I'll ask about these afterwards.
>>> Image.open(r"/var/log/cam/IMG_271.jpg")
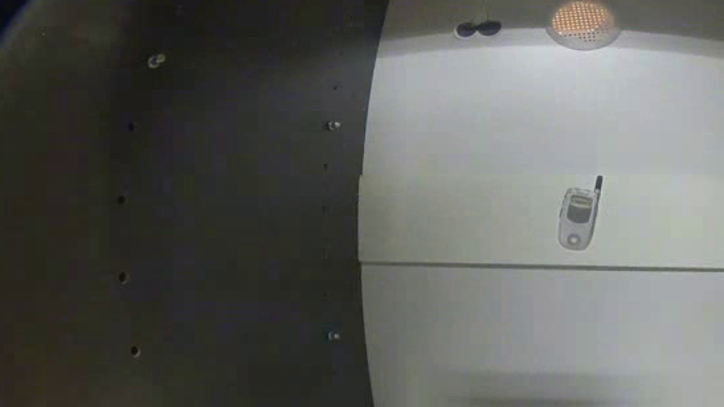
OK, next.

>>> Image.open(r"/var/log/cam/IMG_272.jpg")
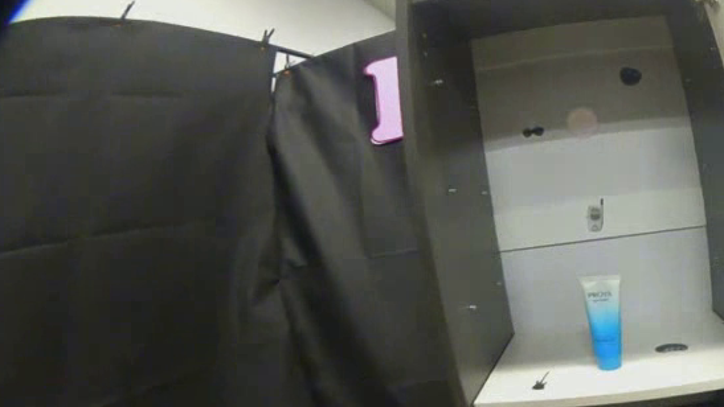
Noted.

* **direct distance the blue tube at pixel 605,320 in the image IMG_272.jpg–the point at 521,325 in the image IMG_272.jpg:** 0.23m.
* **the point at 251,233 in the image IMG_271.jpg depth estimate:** 0.23m.
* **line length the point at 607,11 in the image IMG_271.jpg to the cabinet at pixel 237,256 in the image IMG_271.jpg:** 0.32m.
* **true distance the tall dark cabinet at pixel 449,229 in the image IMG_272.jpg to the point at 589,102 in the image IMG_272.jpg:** 0.37m.
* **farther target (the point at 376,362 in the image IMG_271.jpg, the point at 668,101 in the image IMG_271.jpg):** The point at 376,362 in the image IMG_271.jpg.
